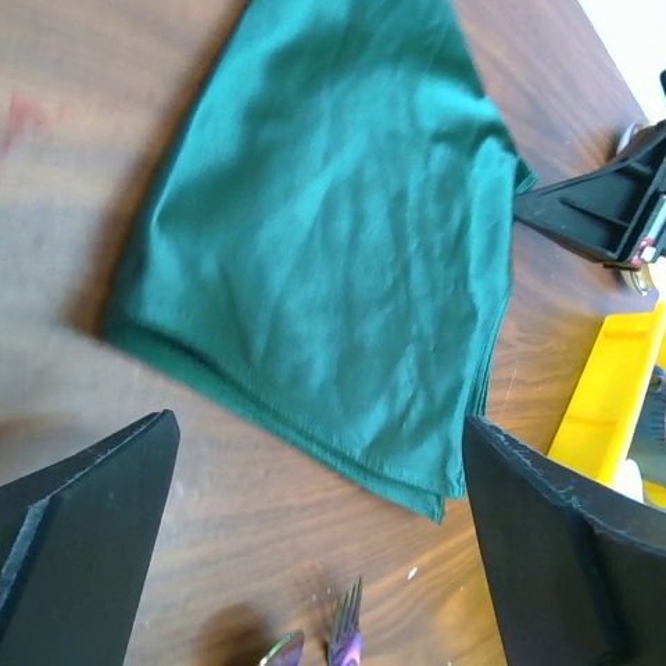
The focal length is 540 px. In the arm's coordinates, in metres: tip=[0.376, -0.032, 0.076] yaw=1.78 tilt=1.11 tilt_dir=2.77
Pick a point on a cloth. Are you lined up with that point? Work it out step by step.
Cloth: pixel (315, 276)
Where the gripper would land if lowered straight down: (181, 405)
Gap right in the image ≈ 0.065 m
Gap up in the image ≈ 0.051 m
Image right, in the arm's axes = (cos(yaw), sin(yaw)) = (cos(1.78), sin(1.78)) = (-0.208, 0.978)
Image up, in the arm's axes = (-sin(yaw), cos(yaw)) = (-0.978, -0.208)
Move = gap right × image right + gap up × image up = 0.065 × (-0.208, 0.978) + 0.051 × (-0.978, -0.208) = (-0.063, 0.053) m
New position = tip + move = (0.376, -0.032) + (-0.063, 0.053) = (0.313, 0.021) m
Length of the move = √((-0.063)² + 0.053²) = 0.082 m
Lined up (within 0.02 m)? 0.082 ≥ 0.02, so no
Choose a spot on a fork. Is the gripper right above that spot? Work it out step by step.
Fork: pixel (346, 638)
Where the gripper would land if lowered straight down: (181, 405)
Gap right in the image ≈ 0.092 m
Gap up in the image ≈ -0.124 m
Image right, in the arm's axes = (cos(yaw), sin(yaw)) = (cos(1.78), sin(1.78)) = (-0.208, 0.978)
Image up, in the arm's axes = (-sin(yaw), cos(yaw)) = (-0.978, -0.208)
Move = gap right × image right + gap up × image up = 0.092 × (-0.208, 0.978) + (-0.124) × (-0.978, -0.208) = (0.102, 0.116) m
New position = tip + move = (0.376, -0.032) + (0.102, 0.116) = (0.478, 0.084) m
Length of the move = √(0.102² + 0.116²) = 0.154 m
Lined up (within 0.02 m)? 0.154 ≥ 0.02, so no
